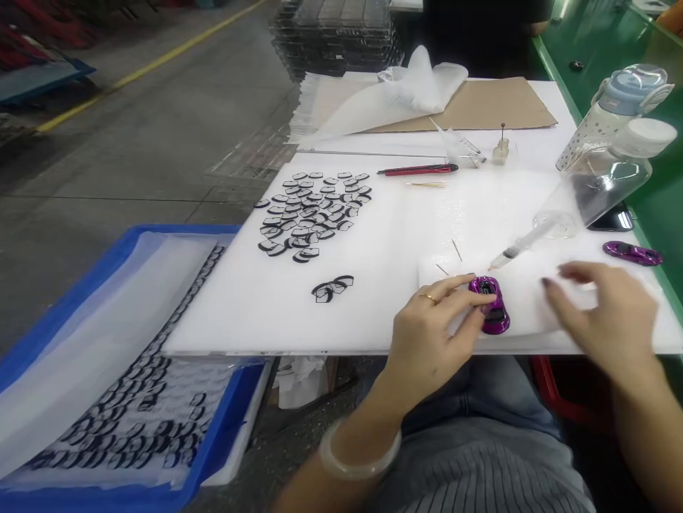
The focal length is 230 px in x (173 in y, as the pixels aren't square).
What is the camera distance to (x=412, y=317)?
0.576ft

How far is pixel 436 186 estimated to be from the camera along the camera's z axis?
353 millimetres

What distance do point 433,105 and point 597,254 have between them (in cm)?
53.8

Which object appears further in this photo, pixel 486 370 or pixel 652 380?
pixel 486 370

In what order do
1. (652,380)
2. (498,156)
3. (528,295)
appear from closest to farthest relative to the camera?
(652,380) < (528,295) < (498,156)

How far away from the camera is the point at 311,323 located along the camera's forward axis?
31.0 centimetres

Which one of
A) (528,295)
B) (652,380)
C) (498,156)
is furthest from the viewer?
(498,156)

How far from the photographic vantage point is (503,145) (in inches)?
12.15

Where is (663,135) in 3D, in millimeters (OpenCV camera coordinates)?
(230, -128, 85)

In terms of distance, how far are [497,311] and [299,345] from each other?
0.763 feet

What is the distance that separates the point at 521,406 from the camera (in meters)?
0.272

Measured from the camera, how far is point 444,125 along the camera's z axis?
0.459m

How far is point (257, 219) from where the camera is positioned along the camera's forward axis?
423mm

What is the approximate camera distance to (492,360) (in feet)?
1.134

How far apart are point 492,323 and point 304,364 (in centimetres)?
75.0

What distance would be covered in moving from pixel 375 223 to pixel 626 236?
0.373m

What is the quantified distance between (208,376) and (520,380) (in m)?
0.578

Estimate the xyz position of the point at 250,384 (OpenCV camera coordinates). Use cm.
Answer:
(-13.9, 29.8, 51.8)

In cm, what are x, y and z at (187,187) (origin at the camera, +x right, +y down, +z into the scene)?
(-86.3, -58.3, 206.2)

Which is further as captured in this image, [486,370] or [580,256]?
[486,370]

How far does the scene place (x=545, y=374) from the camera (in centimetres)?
55.2

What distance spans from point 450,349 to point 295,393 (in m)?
0.776
